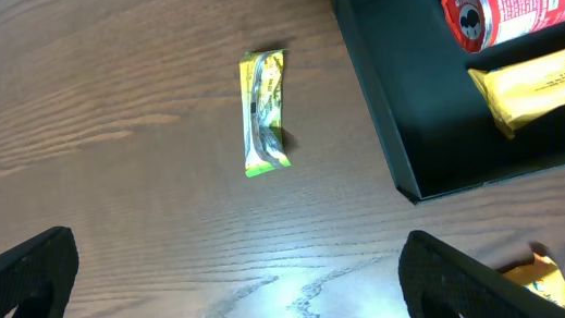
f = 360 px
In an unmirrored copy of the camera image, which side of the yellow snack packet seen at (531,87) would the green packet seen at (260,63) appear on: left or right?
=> Left.
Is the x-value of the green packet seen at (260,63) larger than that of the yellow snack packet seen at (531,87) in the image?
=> No.
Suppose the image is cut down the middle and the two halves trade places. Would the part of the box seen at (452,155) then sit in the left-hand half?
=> Yes.
